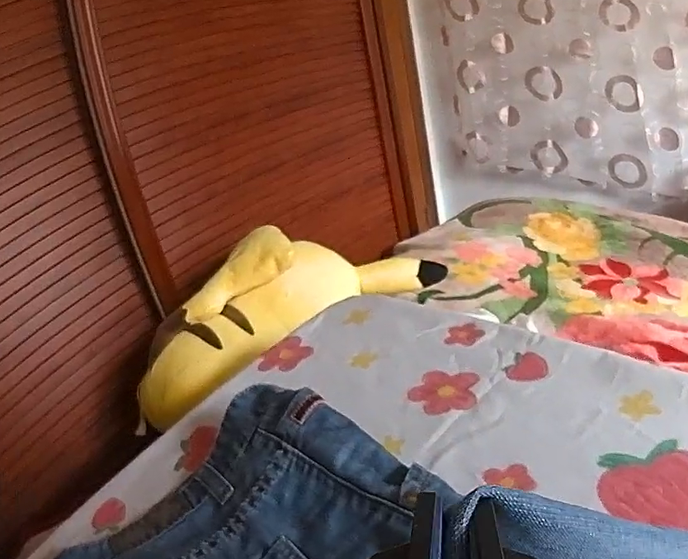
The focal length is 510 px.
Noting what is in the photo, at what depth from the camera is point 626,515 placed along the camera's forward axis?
0.757ft

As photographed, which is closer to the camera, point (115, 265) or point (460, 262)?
point (115, 265)

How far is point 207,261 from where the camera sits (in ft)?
3.047

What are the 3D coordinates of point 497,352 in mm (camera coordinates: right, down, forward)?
(124, 58, 396)

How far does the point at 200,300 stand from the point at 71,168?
335 mm

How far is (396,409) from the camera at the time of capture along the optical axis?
36.6 centimetres

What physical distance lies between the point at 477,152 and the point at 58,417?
6.289 feet

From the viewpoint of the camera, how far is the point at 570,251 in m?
1.104

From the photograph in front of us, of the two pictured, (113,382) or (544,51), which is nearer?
(113,382)

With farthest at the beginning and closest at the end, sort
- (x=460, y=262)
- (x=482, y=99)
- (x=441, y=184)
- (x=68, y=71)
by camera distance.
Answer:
(x=441, y=184) → (x=482, y=99) → (x=460, y=262) → (x=68, y=71)

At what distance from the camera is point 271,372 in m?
0.453

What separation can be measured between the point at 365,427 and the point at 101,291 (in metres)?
0.637

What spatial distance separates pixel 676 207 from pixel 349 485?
1912 millimetres

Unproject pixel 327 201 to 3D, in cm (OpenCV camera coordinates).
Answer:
(-3.9, -17.6, 114.0)

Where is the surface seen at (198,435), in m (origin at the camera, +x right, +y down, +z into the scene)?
(-0.125, 0.123, 0.399)

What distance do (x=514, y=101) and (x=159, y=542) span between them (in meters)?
2.038

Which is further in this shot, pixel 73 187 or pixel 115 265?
pixel 115 265

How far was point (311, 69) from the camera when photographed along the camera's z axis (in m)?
1.046

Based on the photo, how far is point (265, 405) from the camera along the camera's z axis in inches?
13.19

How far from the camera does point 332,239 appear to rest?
1.170 meters

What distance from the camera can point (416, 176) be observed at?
1.462m

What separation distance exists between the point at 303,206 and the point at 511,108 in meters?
1.267

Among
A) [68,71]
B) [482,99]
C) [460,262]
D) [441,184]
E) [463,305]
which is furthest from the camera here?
[441,184]
